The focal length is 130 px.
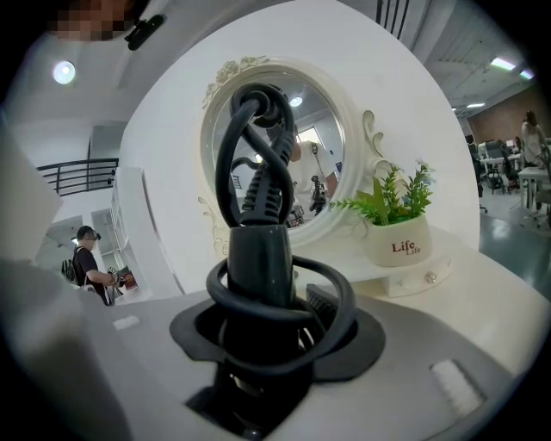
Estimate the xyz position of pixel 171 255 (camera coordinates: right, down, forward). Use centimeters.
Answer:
(-84.3, 29.2, 87.5)

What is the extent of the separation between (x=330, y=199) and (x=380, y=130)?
0.220 metres

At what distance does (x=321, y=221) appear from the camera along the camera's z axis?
0.319 meters

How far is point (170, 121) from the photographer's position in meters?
0.509

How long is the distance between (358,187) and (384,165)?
86 mm

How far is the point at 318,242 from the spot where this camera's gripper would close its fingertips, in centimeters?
26.7

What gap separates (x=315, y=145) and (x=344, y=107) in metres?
0.125

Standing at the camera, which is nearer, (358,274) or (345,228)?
(358,274)

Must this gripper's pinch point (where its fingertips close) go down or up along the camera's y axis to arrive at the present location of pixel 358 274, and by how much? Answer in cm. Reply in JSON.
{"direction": "down", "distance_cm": 5.3}

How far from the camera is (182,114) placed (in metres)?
0.448

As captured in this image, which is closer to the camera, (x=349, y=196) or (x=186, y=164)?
(x=349, y=196)

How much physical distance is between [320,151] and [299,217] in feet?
0.638

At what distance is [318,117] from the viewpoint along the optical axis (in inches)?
11.49

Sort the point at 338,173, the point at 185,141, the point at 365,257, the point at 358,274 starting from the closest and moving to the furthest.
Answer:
the point at 358,274
the point at 365,257
the point at 338,173
the point at 185,141

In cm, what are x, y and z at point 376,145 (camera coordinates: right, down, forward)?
(24.3, -17.6, 23.6)

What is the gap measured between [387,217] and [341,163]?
17.6cm

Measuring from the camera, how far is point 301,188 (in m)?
0.357

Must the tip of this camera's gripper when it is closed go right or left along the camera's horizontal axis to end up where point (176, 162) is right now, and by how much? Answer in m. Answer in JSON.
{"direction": "left", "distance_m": 0.511}

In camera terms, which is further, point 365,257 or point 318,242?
point 318,242

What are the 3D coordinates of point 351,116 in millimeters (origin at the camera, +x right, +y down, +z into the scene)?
(186, -250, 236)

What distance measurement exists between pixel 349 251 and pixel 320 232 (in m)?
0.096

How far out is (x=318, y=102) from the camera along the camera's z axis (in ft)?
0.906

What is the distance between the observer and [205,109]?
36.7cm

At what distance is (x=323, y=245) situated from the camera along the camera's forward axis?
0.340 meters

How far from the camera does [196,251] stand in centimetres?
62.4

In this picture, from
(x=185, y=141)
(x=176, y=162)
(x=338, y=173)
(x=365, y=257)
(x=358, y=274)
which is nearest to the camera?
(x=358, y=274)

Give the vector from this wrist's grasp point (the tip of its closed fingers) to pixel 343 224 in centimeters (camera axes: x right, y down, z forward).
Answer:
(18.6, -4.1, 20.4)
